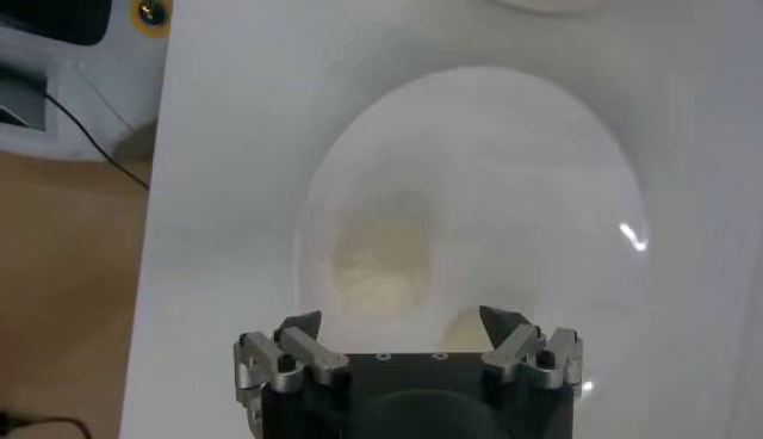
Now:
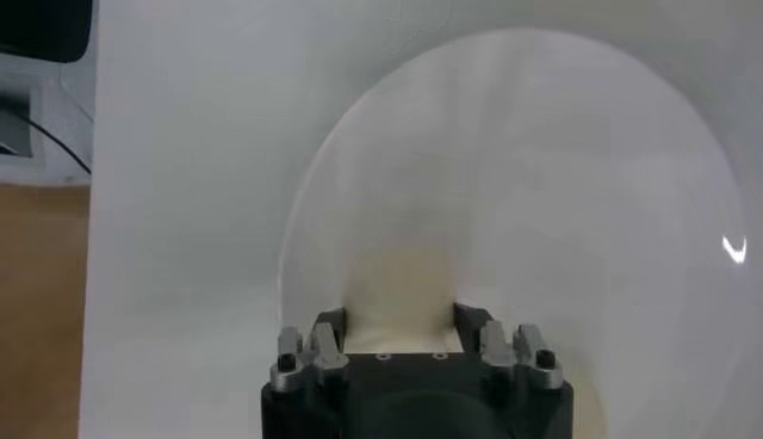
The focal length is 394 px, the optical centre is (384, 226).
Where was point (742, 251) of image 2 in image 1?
[642, 242]
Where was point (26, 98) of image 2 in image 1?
[42, 74]
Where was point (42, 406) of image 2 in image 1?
[30, 369]
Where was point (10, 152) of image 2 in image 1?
[21, 123]
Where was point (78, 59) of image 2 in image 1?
[96, 43]
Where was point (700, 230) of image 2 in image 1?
[612, 225]
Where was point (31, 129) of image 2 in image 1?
[47, 105]
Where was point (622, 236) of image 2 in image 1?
[555, 226]
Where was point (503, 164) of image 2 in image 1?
[468, 164]
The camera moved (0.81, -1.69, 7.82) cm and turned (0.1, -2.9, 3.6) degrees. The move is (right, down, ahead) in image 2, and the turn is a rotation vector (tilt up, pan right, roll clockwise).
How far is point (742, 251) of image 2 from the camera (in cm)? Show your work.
In image 1: (642, 242)
Lens distortion: small
Without the rotation = (642, 242) rotated by (-0.1, 2.9, -3.6) degrees = (672, 226)
Shift in x = 672 - 742 = -70 px
Pixels from centre = 672 - 384 = 288 px
Depth = (focal length × move right - pixels from centre × move ahead) / shift = (394 × 0.81 - 288 × 7.82) / (-70) = (319.14 - 2252.16) / (-70) = -1933.02 / (-70) = 27.6 cm
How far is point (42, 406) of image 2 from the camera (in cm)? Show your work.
In image 1: (30, 369)
Lens distortion: small
Without the rotation = (30, 369) rotated by (-0.1, 2.9, -3.6) degrees = (73, 384)
Shift in x = 73 - 42 = 31 px
Pixels from centre = 73 - 384 = -311 px
Depth = (focal length × move right - pixels from centre × move ahead) / shift = (394 × 0.81 - (-311) × 7.82) / 31 = (319.14 - (-2432.02)) / 31 = 2751.16 / 31 = 88.7 cm
